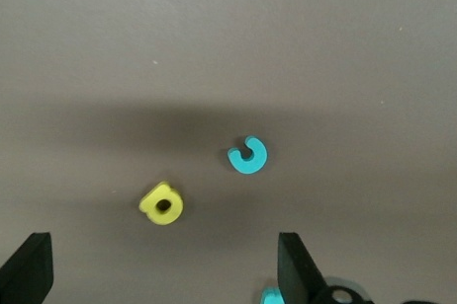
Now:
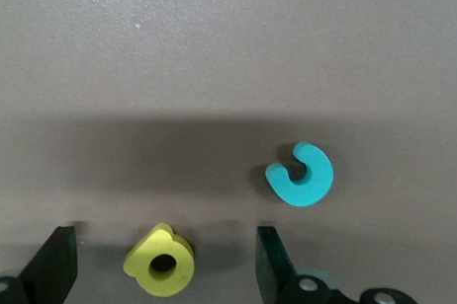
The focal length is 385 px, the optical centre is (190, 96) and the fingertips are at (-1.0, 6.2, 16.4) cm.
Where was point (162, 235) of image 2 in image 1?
[164, 188]
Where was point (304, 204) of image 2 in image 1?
[249, 173]
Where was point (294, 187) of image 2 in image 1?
[243, 162]
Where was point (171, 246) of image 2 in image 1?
[169, 195]
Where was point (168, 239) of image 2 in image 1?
[167, 190]
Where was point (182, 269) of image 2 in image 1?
[175, 208]
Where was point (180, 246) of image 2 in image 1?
[174, 194]
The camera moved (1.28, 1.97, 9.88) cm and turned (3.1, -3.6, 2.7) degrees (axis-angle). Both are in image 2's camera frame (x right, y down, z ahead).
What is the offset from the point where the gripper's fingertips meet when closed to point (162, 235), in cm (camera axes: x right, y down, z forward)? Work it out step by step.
Match in image 1: (164, 188)
Lens distortion: small
Corrected for the turn = (164, 188) rotated by (-3.1, 3.6, -2.7) degrees = (193, 211)
Parallax in x = 193 - 162 = 31 px
Pixels from centre = 193 - 190 = 3 px
Depth = (focal length × move right - pixels from centre × move ahead) / parallax = (385 × 1.28 - 3 × 9.88) / 31 = (492.8 - 29.64) / 31 = 463.16 / 31 = 14.9 cm
Right of the camera = (x - centre x) × depth / focal length = (162 - 190) × 14.9 / 385 = -1.1 cm
Down from the camera = (y - centre y) × depth / focal length = (235 - 96) × 14.9 / 385 = 5.4 cm
Offset = (right, down, depth) - fingertips = (-1.1, 5.4, 14.9) - (-1.0, 6.2, 16.4) = (-0.1, -0.8, -1.5) cm
Is that point where the fingertips would close? yes
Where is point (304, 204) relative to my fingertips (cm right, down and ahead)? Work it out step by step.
Match in image 1: (249, 173)
Lens distortion: small
Corrected for the turn = (249, 173) rotated by (-3.1, 3.6, -2.7) degrees = (279, 192)
Parallax in x = 279 - 304 = -25 px
Pixels from centre = 279 - 190 = 89 px
Depth = (focal length × move right - pixels from centre × move ahead) / parallax = (385 × 1.28 - 89 × 9.88) / (-25) = (492.8 - 879.32) / (-25) = -386.52 / (-25) = 15.5 cm
Right of the camera = (x - centre x) × depth / focal length = (304 - 190) × 15.5 / 385 = 4.6 cm
Down from the camera = (y - centre y) × depth / focal length = (204 - 96) × 15.5 / 385 = 4.3 cm
Offset = (right, down, depth) - fingertips = (4.6, 4.3, 15.5) - (-1.0, 6.2, 16.4) = (5.6, -1.9, -0.9) cm
Is that point where the fingertips would close? no
